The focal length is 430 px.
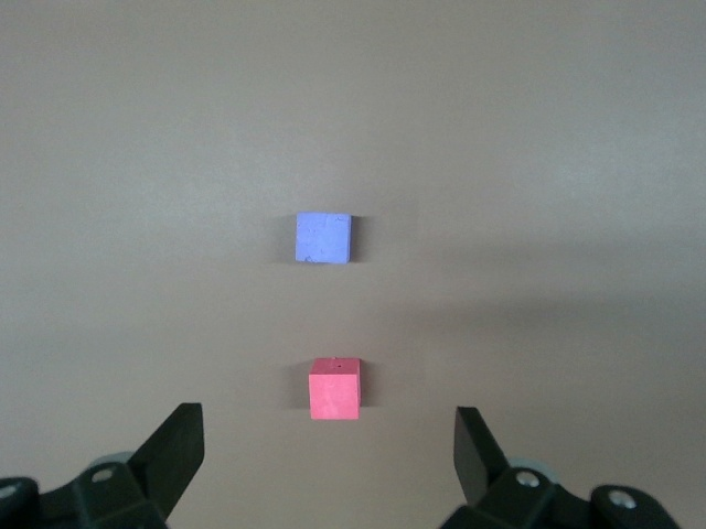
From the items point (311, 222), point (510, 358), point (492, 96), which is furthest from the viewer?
point (510, 358)

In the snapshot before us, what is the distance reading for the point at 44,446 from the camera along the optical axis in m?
0.616

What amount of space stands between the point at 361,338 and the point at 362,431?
13.2 cm

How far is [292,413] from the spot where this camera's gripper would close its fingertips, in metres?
0.459

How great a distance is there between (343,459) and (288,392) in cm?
12.2

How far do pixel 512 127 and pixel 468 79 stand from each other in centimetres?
8.1

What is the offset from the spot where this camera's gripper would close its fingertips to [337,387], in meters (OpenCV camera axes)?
(-0.014, 0.083, 0.361)

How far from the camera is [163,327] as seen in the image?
1.927ft

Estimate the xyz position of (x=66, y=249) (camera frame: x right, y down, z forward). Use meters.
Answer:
(-0.396, -0.027, 0.580)

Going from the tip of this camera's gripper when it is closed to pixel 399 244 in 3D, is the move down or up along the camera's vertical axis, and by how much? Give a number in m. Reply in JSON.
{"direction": "up", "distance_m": 0.095}

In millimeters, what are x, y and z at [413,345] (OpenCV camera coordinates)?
(76, 102, 575)

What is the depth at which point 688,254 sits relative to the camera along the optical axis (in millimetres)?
544

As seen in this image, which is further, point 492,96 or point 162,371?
point 162,371

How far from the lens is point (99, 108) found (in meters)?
0.556

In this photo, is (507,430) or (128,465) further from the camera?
(507,430)

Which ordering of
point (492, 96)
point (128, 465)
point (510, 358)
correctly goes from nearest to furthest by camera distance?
point (128, 465), point (492, 96), point (510, 358)

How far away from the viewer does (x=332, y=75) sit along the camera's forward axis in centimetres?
53.8

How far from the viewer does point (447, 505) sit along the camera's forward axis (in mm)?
600

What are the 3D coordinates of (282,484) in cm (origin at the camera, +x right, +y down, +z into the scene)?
(-10.5, 30.8, 60.8)

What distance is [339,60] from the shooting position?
53.6 centimetres

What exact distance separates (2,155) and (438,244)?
0.592 metres

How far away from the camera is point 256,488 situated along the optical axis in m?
0.610

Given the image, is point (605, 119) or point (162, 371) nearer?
point (605, 119)

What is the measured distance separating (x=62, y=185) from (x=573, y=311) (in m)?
0.701

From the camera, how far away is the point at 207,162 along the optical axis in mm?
558

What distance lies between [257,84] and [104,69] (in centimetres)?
20.2

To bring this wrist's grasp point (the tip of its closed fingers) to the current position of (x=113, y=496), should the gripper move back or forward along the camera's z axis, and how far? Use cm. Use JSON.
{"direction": "back", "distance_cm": 6.8}
